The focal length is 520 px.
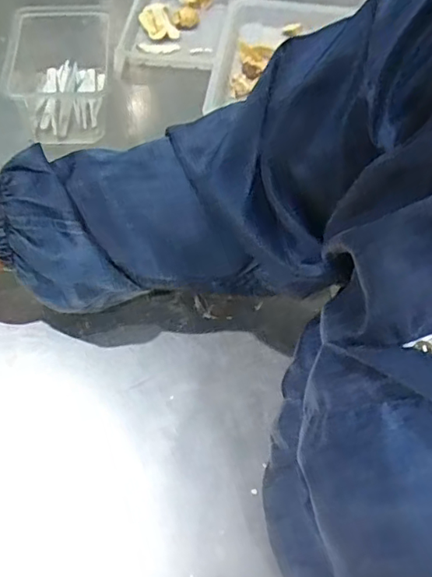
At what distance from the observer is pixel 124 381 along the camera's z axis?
426 millimetres

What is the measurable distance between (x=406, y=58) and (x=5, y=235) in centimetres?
27.9

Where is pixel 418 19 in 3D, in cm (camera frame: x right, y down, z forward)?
(9.3, -12.4, 28.5)

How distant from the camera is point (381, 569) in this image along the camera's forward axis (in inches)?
8.05

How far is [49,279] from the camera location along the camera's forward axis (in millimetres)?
397

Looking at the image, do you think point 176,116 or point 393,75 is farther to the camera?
point 176,116

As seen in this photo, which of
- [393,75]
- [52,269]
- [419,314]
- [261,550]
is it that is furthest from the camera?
[52,269]

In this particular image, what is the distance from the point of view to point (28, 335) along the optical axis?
0.44 metres

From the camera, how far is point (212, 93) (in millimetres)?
670

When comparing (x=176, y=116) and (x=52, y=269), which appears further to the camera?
(x=176, y=116)

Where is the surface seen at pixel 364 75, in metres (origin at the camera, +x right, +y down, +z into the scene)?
(0.075, -0.108, 0.307)

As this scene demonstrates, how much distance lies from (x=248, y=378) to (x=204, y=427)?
0.06 m

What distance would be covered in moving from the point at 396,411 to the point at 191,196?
0.770ft

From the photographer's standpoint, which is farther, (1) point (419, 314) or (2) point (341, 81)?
(2) point (341, 81)

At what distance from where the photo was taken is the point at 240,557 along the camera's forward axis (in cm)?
35.0

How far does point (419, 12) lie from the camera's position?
0.28m

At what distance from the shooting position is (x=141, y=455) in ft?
1.27

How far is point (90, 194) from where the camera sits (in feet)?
1.25

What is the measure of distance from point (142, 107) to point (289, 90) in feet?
1.31

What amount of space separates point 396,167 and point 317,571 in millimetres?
229

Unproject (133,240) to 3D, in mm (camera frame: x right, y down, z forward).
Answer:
(-64, -33, 395)

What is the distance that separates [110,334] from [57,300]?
65 mm

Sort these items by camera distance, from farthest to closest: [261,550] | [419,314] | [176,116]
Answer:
[176,116], [261,550], [419,314]
